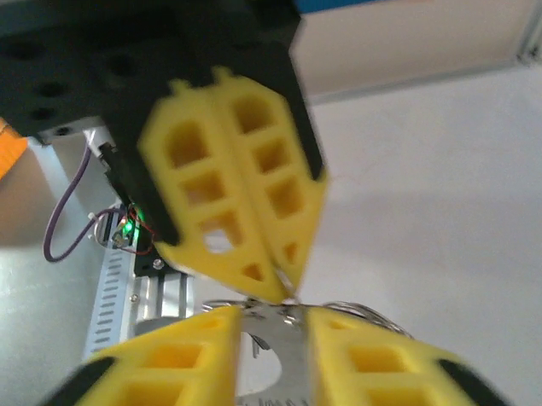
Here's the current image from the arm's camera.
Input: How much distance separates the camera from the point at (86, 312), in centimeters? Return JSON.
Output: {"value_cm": 41}
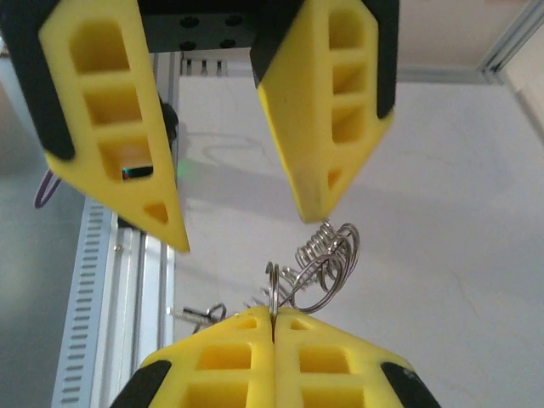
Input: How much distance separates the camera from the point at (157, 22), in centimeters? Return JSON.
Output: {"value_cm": 11}
